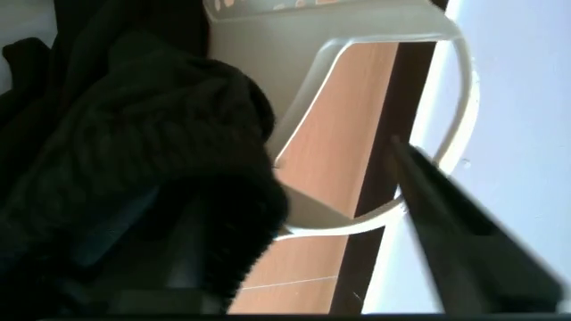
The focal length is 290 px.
Which one is more distant from the lens: point (552, 189) or point (393, 228)? point (393, 228)
How far do you reckon point (352, 117) is from point (373, 111)? I need it in m. Number only. 0.062
What distance separates point (554, 259) from the camera? I need it in m. Number only. 0.393
Need depth of point (373, 111) from the camera. I need it in m. Number only. 0.669
Depth reading at point (352, 117)? I need it in m. Number only. 0.643
i need the depth for point (358, 89)
I need it in m. Number only. 0.631
Based on this photo, what's the distance between point (554, 259) and point (393, 228)? I need it in m. Number only. 0.266
From this vantage point, how far off is point (492, 73)? I need it in m. Number only. 0.481
